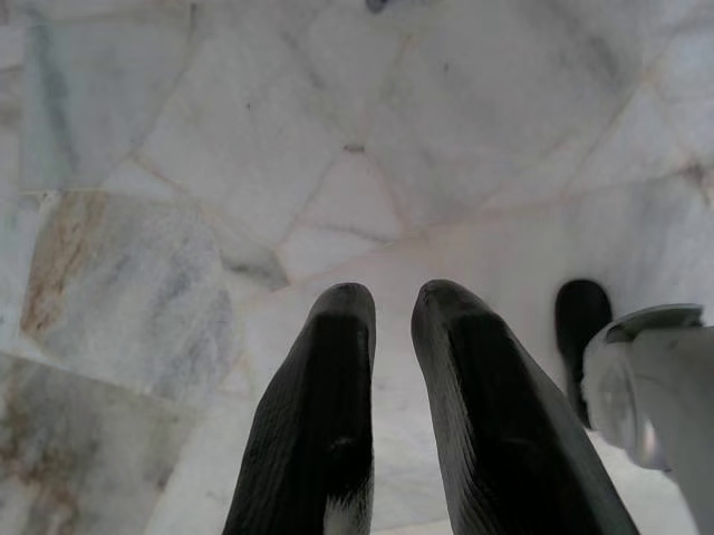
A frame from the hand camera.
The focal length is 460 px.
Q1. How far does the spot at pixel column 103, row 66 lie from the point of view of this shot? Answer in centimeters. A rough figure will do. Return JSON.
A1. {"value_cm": 86}

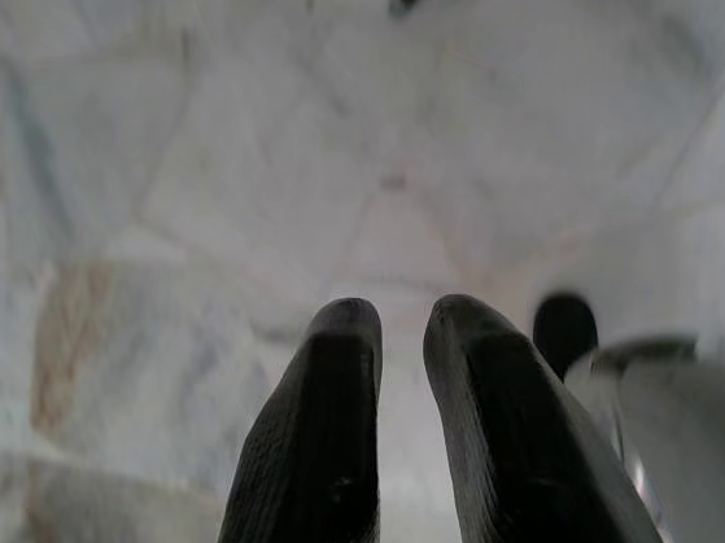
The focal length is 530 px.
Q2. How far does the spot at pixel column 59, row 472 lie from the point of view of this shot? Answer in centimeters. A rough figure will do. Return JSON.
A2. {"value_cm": 86}

